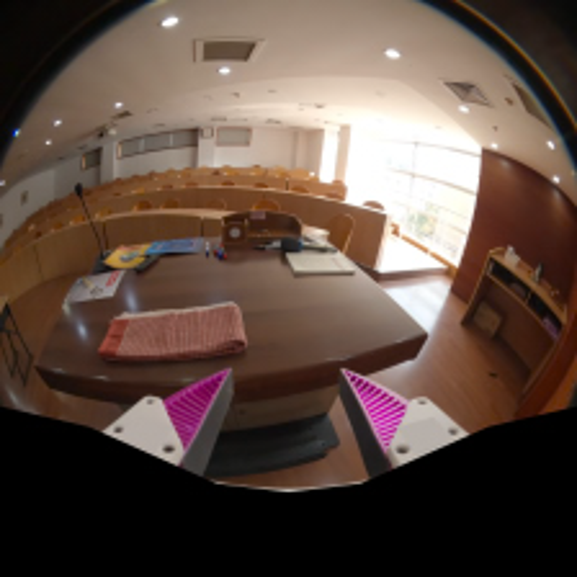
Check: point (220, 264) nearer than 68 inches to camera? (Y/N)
Y
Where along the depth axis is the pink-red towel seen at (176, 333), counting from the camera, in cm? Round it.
48 centimeters
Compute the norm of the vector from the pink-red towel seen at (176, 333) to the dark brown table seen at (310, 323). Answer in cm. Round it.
35 centimeters
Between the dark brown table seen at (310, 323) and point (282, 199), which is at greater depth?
point (282, 199)
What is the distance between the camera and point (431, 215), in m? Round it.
3.88 meters
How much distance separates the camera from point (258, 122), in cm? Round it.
518 centimeters
